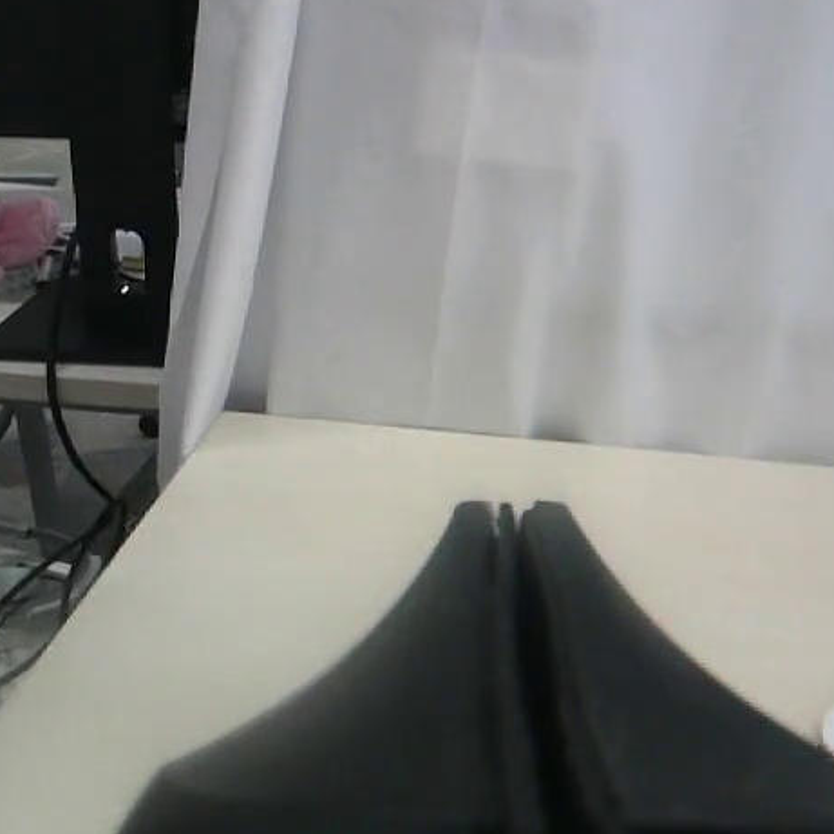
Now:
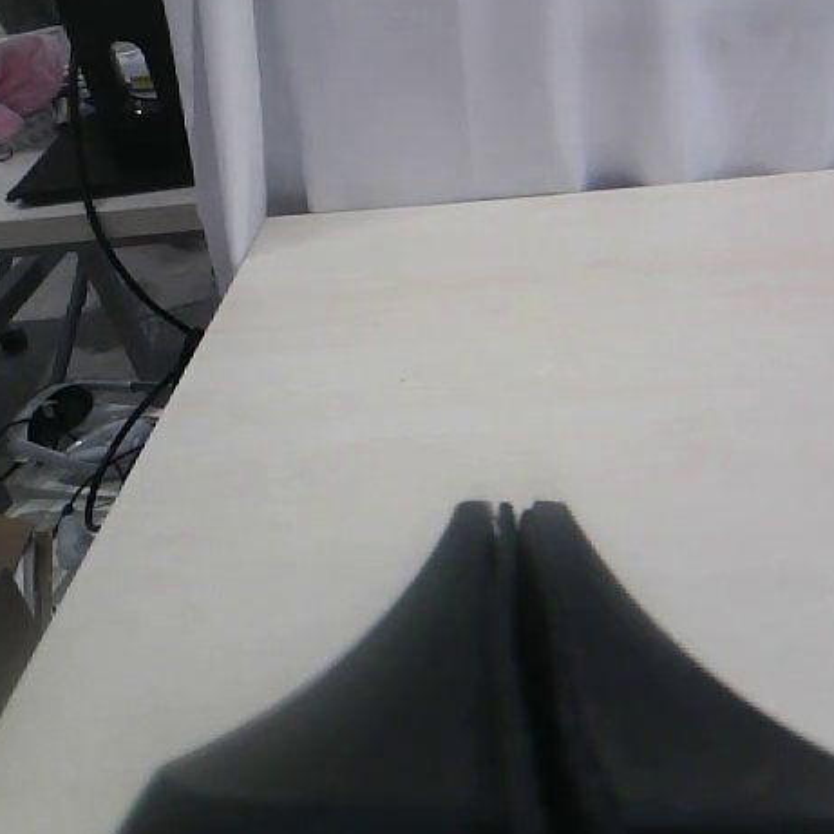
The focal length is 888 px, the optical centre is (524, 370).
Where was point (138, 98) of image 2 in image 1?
[126, 277]
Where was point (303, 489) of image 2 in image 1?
[206, 711]
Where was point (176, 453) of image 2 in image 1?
[84, 650]
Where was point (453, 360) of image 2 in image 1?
[379, 593]
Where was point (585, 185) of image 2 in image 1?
[530, 434]
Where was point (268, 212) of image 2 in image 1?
[226, 406]
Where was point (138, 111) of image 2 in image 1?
[123, 288]
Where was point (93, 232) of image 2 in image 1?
[46, 394]
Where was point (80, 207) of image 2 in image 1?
[40, 368]
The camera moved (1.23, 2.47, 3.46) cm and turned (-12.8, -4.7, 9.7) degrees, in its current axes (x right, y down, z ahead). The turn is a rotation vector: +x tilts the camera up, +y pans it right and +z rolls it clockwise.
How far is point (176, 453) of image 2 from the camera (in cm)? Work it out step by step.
Match in image 1: (84, 650)
Lens distortion: small
With the camera's turn undone = (84, 650) rotated by (12.8, 4.7, -9.7) degrees = (223, 496)
Disparity in x = 223 - 176 = 47 px
Pixels from centre = 223 - 524 = -301 px
Depth = (focal length * move right - pixels from centre * move ahead) / disparity = (888 * 1.23 - (-301) * 3.46) / 47 = (1092.24 - (-1041.46)) / 47 = 2133.7 / 47 = 45.4 cm
